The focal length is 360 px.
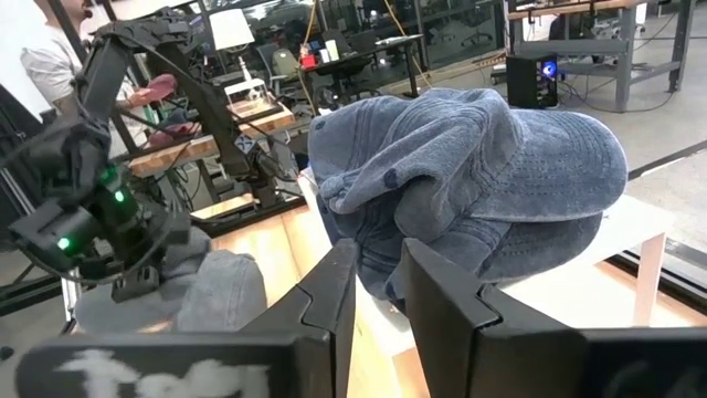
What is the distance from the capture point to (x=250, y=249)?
0.68 meters

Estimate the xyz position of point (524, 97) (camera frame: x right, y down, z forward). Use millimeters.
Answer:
(1685, -988, 3494)

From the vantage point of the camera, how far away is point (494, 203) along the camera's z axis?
0.618 feet

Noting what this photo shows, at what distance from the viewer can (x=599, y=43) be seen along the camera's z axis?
120.25 inches

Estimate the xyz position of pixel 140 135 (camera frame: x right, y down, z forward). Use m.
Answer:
(-1.100, -0.332, 1.863)

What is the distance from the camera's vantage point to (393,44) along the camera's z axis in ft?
14.94

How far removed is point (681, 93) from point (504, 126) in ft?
12.77

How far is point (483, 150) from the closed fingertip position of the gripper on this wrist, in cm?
10.4

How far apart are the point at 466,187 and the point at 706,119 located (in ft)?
10.98

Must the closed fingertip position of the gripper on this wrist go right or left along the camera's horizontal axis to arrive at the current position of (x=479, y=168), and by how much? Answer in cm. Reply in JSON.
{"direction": "right", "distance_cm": 5.6}

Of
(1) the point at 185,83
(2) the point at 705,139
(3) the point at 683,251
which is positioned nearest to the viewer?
(1) the point at 185,83

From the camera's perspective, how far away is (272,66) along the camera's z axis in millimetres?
4504

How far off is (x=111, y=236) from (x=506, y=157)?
1.687 ft

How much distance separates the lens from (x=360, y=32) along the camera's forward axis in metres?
4.48

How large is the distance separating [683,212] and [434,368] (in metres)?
2.29

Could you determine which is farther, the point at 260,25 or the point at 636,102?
the point at 260,25

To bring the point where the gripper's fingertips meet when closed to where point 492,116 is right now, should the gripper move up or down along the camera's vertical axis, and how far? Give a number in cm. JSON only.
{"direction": "up", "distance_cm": 5.9}

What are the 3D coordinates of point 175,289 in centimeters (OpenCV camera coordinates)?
(-25.0, 12.7, 50.5)

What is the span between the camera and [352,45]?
4.54 metres

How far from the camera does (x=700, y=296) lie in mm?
345

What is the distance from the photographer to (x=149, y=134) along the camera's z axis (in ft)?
6.28

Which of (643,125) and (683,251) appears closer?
(683,251)

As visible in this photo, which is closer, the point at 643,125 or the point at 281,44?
the point at 643,125

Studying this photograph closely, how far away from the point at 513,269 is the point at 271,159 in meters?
0.62

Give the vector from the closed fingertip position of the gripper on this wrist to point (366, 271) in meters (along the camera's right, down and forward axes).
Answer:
(-0.001, 0.030, 0.132)

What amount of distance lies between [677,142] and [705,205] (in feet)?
2.57

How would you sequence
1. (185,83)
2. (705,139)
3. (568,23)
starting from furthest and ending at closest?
(568,23)
(705,139)
(185,83)
